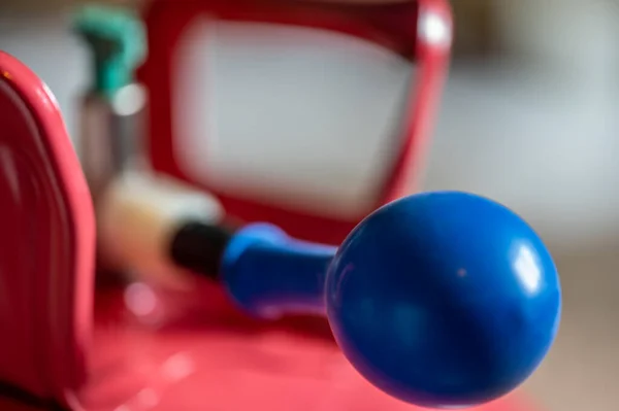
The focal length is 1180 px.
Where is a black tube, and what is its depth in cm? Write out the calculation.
Position in the image: (200, 247)
Edge pixels: (169, 252), (229, 240)
Size in the image = √((229 − 169)² + (252 − 240)²) = 61 px
Actual size ≈ 2.0 cm
Depth = focal length × actual size / size in the image = 1180 × 2.0 / 61 = 38.7 cm
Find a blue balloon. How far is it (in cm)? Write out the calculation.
Position in the image: (444, 299)
Edge pixels: (326, 288), (559, 311)
Size in the image = √((559 − 326)² + (311 − 288)²) = 234 px
Actual size ≈ 5.4 cm
Depth = focal length × actual size / size in the image = 1180 × 5.4 / 234 = 27.2 cm
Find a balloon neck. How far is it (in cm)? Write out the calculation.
Position in the image: (275, 272)
Edge pixels: (223, 258), (324, 286)
Size in the image = √((324 − 223)² + (286 − 258)²) = 105 px
Actual size ≈ 3.1 cm
Depth = focal length × actual size / size in the image = 1180 × 3.1 / 105 = 34.8 cm
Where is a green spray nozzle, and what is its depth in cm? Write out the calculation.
Position in the image: (111, 44)
Edge pixels: (103, 6), (121, 87)
Size in the image = √((121 − 103)² + (87 − 6)²) = 83 px
Actual size ≈ 2.9 cm
Depth = focal length × actual size / size in the image = 1180 × 2.9 / 83 = 41.2 cm
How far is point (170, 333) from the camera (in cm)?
39.5
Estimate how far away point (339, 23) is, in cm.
40.8
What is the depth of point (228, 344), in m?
0.389
